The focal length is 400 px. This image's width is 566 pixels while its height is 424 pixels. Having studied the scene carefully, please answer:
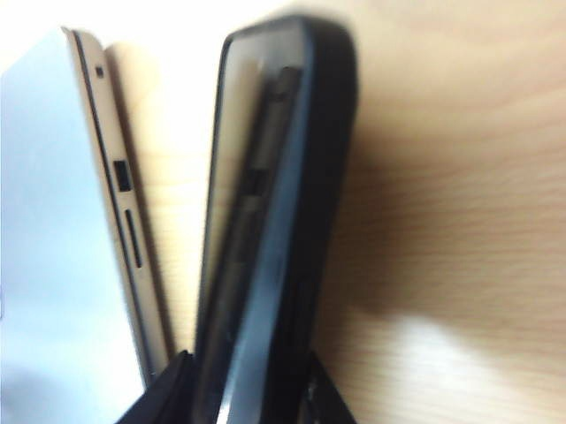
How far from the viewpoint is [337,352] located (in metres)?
0.137

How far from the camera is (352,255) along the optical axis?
0.411ft

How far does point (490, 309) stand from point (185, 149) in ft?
0.402

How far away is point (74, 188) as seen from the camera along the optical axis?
0.184 m

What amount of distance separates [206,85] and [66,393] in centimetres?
19.9

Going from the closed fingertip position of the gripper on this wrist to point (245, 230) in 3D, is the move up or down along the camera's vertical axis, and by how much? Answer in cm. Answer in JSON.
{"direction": "up", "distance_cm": 3.3}

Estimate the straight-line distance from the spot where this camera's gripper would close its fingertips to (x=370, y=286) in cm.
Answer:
4.6

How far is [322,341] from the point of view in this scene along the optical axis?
0.139 meters

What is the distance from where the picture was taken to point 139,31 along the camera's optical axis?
169 millimetres

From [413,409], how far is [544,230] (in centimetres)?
6.6

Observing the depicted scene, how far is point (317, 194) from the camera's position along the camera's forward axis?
7.5cm

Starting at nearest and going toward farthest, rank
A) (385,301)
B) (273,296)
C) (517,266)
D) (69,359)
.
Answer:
(273,296), (517,266), (385,301), (69,359)

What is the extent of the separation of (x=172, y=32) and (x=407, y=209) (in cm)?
11.3

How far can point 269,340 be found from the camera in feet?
0.256

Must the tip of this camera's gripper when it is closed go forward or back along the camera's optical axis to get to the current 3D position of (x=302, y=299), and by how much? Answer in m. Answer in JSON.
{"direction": "back", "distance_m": 0.017}

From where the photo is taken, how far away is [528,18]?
86 mm

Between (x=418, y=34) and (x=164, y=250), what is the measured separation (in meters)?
0.137

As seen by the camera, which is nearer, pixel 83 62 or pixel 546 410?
pixel 546 410

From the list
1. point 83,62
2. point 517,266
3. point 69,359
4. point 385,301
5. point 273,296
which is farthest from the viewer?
point 69,359

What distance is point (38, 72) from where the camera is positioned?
18.6 centimetres

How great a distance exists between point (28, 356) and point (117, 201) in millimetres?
165

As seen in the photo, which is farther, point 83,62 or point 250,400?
point 83,62

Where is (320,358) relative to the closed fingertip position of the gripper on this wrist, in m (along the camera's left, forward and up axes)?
(-0.020, 0.045, -0.014)

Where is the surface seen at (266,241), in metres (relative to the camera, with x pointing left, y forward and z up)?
(0.004, 0.077, -0.006)

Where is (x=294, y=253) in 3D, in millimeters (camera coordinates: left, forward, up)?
(-1, 76, -8)

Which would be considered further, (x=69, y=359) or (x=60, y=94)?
(x=69, y=359)

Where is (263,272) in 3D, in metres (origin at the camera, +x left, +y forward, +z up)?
(0.005, 0.078, -0.012)
